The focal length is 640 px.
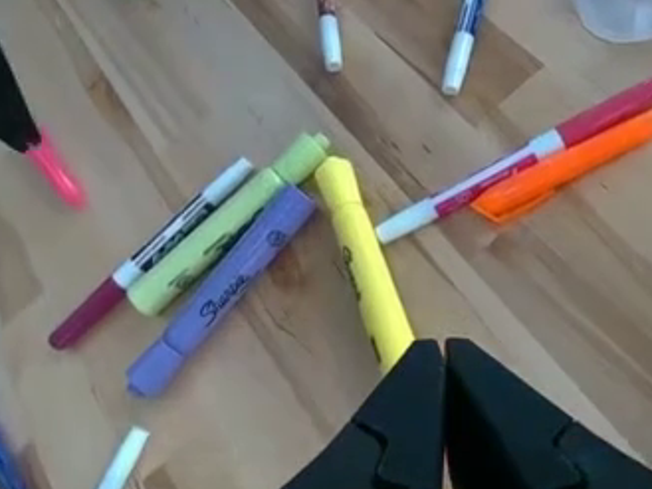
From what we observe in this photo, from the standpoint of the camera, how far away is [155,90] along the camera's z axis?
386 mm

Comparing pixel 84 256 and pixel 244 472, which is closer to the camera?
pixel 244 472

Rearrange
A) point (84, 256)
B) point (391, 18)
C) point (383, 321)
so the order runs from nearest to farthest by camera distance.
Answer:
point (383, 321) → point (391, 18) → point (84, 256)

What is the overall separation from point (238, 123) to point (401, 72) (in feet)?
0.302

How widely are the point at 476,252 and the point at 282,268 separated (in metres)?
0.093

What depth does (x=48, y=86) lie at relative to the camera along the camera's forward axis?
42.6 cm

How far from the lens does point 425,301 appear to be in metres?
0.274

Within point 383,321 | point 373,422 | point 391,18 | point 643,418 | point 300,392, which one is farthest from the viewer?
point 391,18

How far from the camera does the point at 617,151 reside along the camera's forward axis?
257 mm

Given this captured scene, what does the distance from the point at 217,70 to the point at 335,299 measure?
0.162 meters

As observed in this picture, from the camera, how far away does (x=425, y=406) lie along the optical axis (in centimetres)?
7.7

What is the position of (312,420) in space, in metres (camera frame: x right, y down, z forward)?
(-0.005, 0.076, 0.276)

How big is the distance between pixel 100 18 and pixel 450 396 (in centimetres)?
41.4

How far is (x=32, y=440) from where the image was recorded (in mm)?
332

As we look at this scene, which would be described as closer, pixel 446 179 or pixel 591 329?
pixel 591 329

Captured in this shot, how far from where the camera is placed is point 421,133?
0.303 metres

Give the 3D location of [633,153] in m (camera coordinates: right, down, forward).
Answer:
(0.129, -0.038, 0.259)

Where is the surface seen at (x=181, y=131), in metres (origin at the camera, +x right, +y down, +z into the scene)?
(-0.079, -0.062, 0.366)

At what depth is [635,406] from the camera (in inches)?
8.89

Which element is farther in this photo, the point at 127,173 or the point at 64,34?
the point at 64,34

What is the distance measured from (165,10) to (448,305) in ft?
0.871

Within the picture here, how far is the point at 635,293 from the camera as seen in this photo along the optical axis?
0.787 feet

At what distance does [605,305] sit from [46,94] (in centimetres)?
35.8
